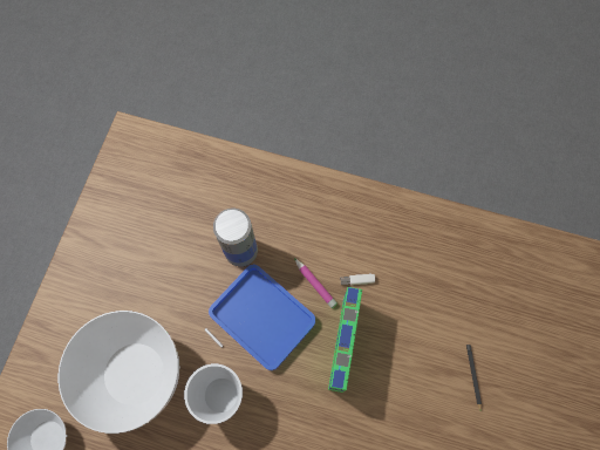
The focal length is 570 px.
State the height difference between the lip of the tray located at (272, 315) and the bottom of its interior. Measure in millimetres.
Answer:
13 millimeters.
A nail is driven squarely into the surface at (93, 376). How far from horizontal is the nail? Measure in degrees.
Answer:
39 deg.
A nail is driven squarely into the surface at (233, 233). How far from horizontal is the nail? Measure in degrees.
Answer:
88 deg.
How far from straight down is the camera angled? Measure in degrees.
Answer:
18 deg.
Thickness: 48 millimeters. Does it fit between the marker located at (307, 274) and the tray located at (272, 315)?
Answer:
No.
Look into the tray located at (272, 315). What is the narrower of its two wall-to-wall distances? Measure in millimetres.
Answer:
95 millimeters.
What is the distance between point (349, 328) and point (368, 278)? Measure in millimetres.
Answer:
125 millimeters.
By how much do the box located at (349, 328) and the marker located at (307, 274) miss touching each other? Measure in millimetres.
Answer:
8 millimeters.
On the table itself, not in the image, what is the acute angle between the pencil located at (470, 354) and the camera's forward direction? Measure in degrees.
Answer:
5 deg.
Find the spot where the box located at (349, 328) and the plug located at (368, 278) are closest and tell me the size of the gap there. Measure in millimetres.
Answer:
21 millimeters.
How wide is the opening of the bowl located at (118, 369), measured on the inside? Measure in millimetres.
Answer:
159 millimeters.
